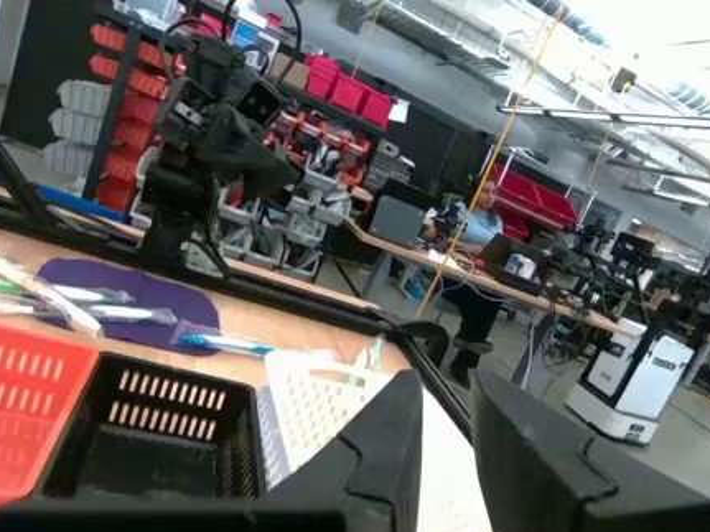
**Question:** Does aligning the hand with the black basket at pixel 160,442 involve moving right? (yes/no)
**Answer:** no

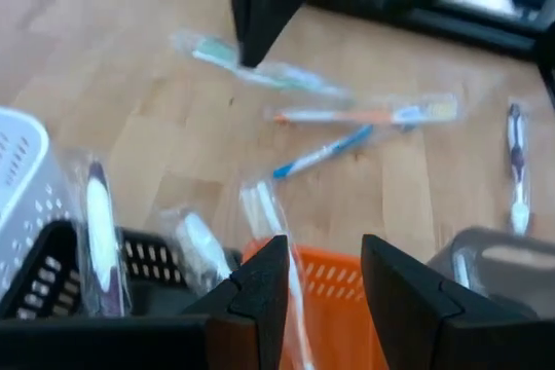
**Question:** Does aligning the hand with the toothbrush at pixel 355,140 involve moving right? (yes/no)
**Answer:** yes

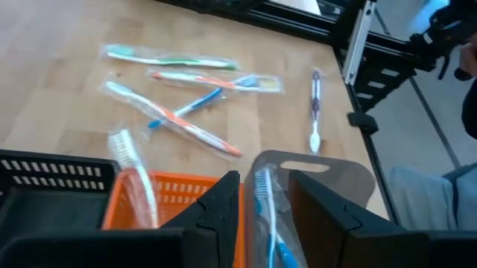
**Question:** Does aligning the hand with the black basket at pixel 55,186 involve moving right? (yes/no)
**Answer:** no

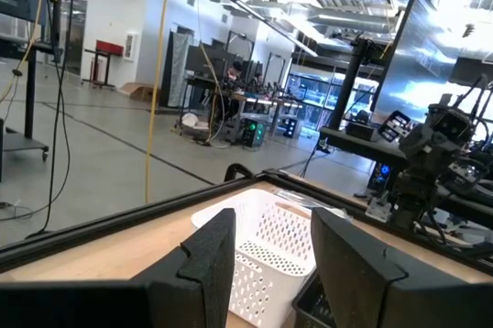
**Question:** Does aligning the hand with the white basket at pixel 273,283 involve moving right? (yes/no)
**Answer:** yes

